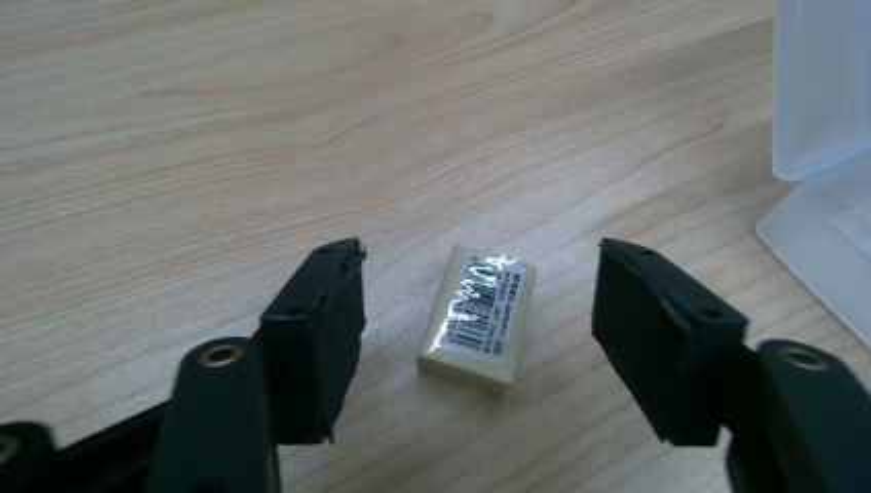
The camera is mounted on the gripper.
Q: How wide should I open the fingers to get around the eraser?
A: Something like 2.2 cm.
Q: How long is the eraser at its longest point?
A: It's 3.3 cm long.
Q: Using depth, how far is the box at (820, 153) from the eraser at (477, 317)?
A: Somewhere around 11.5 cm.
